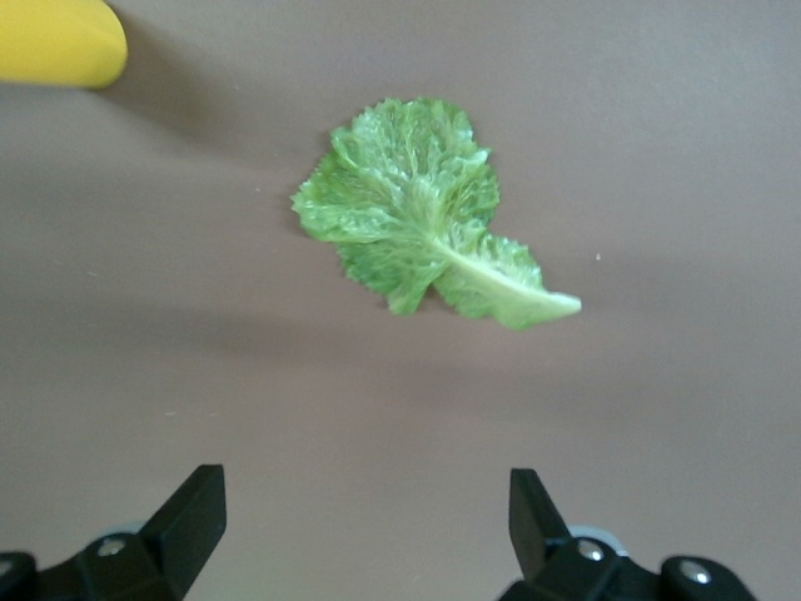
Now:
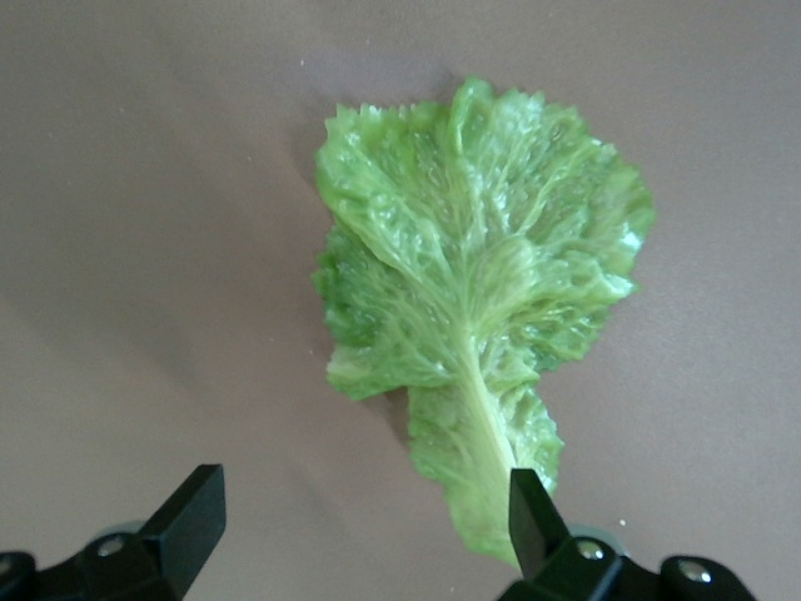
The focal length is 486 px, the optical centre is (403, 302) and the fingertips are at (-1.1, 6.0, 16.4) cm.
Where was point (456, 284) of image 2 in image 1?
[406, 223]
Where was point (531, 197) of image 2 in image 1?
[405, 154]
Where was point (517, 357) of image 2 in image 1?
[467, 228]
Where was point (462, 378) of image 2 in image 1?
[448, 260]
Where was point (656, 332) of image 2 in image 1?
[526, 155]
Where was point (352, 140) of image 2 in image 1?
[309, 205]
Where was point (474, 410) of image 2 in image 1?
[466, 269]
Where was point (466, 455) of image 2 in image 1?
[483, 292]
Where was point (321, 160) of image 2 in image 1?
[305, 225]
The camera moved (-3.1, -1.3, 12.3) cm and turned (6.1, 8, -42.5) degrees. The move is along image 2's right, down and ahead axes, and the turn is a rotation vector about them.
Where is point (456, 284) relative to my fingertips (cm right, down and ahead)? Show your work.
Same point in image 1: (406, 223)
Lens distortion: small
With the camera's turn undone = (406, 223) rotated by (-6.1, -8, 42.5) degrees = (378, 269)
Parallax in x = 378 − 456 = -78 px
Pixels from centre = 378 − 403 = -25 px
Depth = (focal length × move right − pixels from centre × move ahead) ÷ parallax = (486 × (-3.1) − (-25) × 12.3) ÷ (-78) = (-1506.6 − (-307.5)) ÷ (-78) = -1199.1 ÷ (-78) = 15.4 cm
Right of the camera = (x − centre x) × depth ÷ focal length = (456 − 403) × 15.4 ÷ 486 = 1.7 cm
Down from the camera = (y − centre y) × depth ÷ focal length = (284 − 302) × 15.4 ÷ 486 = -0.6 cm
From the fingertips = (right, down, depth) − fingertips = (1.7, -0.6, 15.4) − (-1.1, 6.0, 16.4) = (2.8, -6.6, -1.0) cm
Is that point where the fingertips would close? no
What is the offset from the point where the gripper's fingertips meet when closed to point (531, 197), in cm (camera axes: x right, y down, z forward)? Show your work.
Same point in image 1: (405, 154)
Lens distortion: small
With the camera's turn undone = (405, 154) rotated by (-6.1, -8, 42.5) degrees = (423, 220)
Parallax in x = 423 − 531 = -108 px
Pixels from centre = 423 − 403 = 20 px
Depth = (focal length × move right − pixels from centre × move ahead) ÷ parallax = (486 × (-3.1) − 20 × 12.3) ÷ (-108) = (-1506.6 − 246) ÷ (-108) = -1752.6 ÷ (-108) = 16.2 cm
Right of the camera = (x − centre x) × depth ÷ focal length = (531 − 403) × 16.2 ÷ 486 = 4.3 cm
Down from the camera = (y − centre y) × depth ÷ focal length = (197 − 302) × 16.2 ÷ 486 = -3.5 cm
From the fingertips = (right, down, depth) − fingertips = (4.3, -3.5, 16.2) − (-1.1, 6.0, 16.4) = (5.4, -9.5, -0.2) cm
Is that point where the fingertips would close? no
